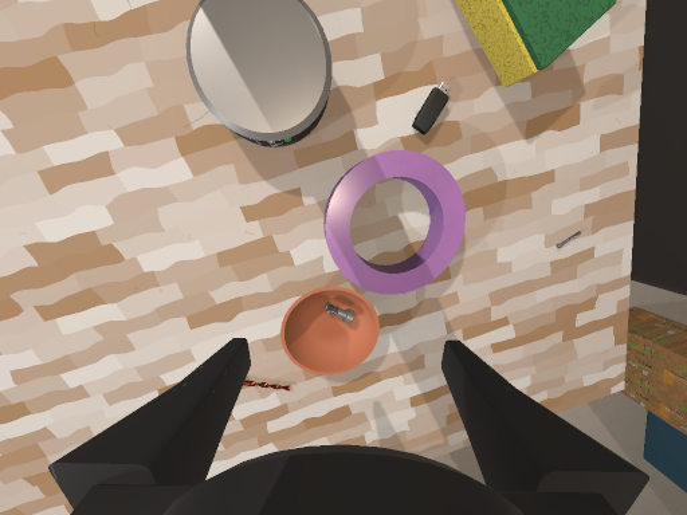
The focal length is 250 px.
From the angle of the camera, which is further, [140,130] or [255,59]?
[140,130]

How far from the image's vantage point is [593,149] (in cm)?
22.8

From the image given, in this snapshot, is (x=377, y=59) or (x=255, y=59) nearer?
(x=255, y=59)

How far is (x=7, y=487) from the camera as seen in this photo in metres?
0.240

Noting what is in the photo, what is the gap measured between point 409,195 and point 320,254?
92 millimetres

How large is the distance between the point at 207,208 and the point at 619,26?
0.360 m

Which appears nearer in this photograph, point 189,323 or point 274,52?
point 274,52

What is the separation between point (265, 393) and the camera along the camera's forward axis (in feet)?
0.820

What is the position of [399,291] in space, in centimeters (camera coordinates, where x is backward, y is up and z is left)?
(-21.3, -2.9, -4.7)

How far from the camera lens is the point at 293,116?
15.9cm

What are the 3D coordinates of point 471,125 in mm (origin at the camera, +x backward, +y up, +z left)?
(-209, 109, -105)

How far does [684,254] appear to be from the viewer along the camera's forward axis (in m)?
0.425

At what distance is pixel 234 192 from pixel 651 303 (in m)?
2.155

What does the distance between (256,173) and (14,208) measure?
0.565 ft

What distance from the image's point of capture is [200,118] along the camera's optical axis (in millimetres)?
183

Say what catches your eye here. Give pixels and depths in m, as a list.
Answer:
- plug (431,109): 0.194 m
- can (260,67): 0.150 m
- bowl (326,333): 0.237 m
- bolt (338,311): 0.220 m

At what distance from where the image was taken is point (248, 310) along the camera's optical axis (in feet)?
0.739

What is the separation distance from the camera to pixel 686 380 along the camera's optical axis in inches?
42.28
